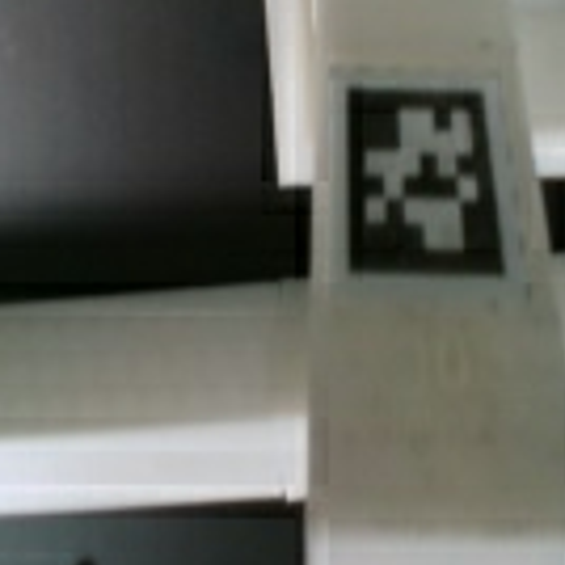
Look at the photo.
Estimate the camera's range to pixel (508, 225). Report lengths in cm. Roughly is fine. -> About 8 centimetres.
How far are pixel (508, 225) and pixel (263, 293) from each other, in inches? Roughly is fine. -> About 5 inches.
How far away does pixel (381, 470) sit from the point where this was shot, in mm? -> The camera is 71 millimetres from pixel (381, 470).
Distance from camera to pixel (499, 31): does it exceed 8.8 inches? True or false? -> False
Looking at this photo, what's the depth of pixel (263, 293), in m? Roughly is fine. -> The camera is 0.20 metres from pixel (263, 293).
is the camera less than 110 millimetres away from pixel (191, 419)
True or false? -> False
